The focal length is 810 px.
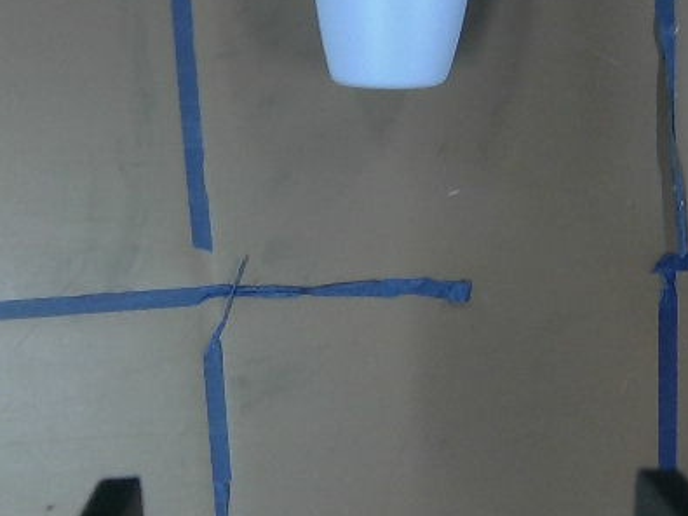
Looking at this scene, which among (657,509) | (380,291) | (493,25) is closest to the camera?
(657,509)

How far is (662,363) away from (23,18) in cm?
37.3

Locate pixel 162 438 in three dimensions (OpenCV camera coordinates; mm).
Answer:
(-97, 96, 437)

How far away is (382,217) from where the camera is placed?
417 millimetres

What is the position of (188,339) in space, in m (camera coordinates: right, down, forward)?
(-0.081, 0.042, 0.426)

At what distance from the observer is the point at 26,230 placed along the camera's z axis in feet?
1.346

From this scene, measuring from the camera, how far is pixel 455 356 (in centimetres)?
43.4

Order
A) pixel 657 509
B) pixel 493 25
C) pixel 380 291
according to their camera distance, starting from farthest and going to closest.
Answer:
pixel 380 291 > pixel 493 25 > pixel 657 509

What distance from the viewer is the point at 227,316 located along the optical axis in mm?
424

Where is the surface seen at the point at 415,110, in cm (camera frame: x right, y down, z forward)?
(3.6, -7.4, 40.7)

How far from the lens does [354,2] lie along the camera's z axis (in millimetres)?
338

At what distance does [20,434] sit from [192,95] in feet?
0.665

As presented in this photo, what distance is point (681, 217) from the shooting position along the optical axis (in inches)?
16.62

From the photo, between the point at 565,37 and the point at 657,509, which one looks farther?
the point at 565,37

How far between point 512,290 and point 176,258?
0.175 meters

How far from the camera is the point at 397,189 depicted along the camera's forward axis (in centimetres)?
41.5

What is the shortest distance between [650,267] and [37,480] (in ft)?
1.127

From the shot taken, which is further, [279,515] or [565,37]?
[279,515]

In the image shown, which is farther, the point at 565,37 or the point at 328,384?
the point at 328,384

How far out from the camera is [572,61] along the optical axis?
404 mm

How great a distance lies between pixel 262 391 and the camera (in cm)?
43.4

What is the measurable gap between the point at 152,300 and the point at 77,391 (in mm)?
64

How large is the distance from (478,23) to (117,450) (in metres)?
0.291
